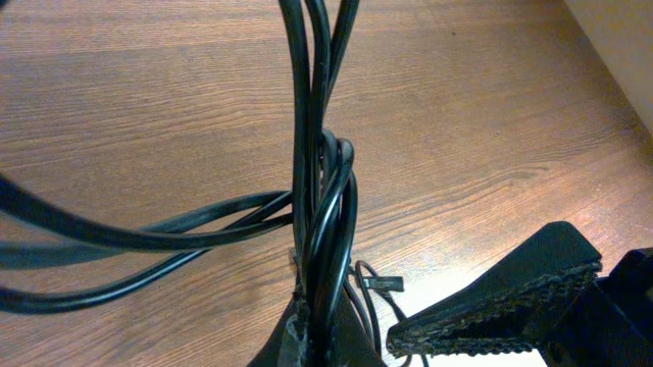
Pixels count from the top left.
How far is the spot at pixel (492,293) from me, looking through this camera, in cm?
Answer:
11.7
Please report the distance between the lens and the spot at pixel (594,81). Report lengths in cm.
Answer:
67.1
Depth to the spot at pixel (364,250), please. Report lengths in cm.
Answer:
35.1
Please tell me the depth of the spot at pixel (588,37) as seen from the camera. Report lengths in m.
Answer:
0.730
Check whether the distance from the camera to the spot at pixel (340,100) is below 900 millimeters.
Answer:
Yes
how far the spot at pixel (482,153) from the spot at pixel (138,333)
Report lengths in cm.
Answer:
45.5
